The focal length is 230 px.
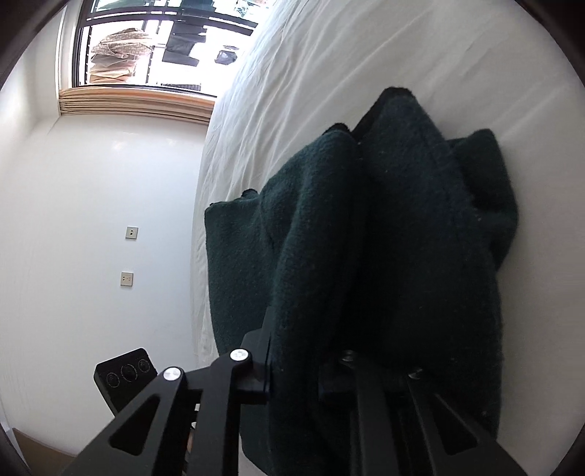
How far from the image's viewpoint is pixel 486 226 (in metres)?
0.062

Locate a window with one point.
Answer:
(153,44)

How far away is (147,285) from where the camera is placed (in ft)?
3.881

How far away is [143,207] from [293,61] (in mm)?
1517

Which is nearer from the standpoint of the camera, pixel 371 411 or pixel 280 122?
pixel 371 411

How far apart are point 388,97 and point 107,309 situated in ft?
5.099

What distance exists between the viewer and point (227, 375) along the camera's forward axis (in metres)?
0.072

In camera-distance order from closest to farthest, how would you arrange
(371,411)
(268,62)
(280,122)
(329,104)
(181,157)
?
(371,411), (329,104), (280,122), (268,62), (181,157)

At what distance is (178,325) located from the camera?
1.208 m

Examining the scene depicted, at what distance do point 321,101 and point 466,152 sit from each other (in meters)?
0.136

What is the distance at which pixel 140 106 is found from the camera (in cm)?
132.8

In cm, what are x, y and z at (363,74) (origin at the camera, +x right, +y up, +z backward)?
(5.0, 12.9, -11.8)

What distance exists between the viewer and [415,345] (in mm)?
82

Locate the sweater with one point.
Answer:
[384, 257]

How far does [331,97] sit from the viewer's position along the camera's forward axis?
15.0cm

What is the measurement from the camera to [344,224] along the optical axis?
0.299 feet

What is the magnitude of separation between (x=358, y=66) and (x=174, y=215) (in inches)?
61.61

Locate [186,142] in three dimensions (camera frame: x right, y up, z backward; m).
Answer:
(-0.943, 0.973, -1.630)

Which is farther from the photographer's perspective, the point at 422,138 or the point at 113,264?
the point at 113,264
